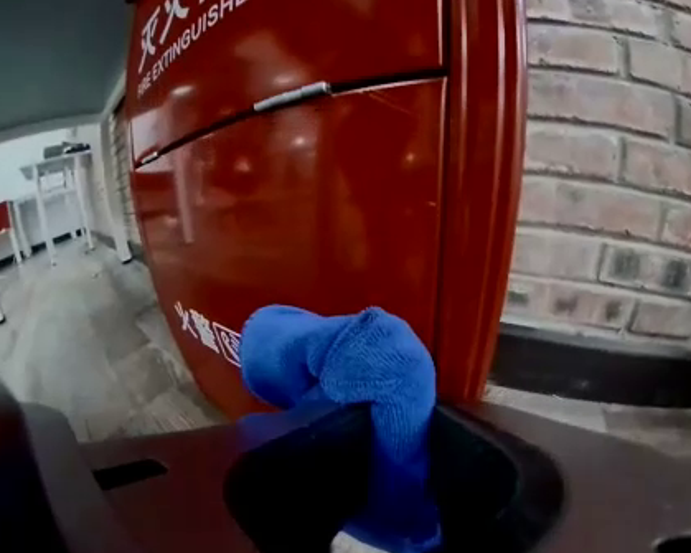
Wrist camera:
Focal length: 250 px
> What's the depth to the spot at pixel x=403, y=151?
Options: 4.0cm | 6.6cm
6.6cm
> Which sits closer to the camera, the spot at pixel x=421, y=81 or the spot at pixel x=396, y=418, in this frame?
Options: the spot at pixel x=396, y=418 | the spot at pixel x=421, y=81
the spot at pixel x=421, y=81
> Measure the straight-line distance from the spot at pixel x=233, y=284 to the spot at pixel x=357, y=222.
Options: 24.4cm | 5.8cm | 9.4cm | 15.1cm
9.4cm
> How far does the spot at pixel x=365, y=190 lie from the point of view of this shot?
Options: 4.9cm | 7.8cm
7.8cm
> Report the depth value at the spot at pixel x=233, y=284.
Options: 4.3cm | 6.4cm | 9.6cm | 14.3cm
14.3cm
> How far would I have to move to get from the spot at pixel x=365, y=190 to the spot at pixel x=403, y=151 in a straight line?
1.8cm
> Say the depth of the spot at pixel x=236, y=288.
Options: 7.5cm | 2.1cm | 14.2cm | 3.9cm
14.2cm
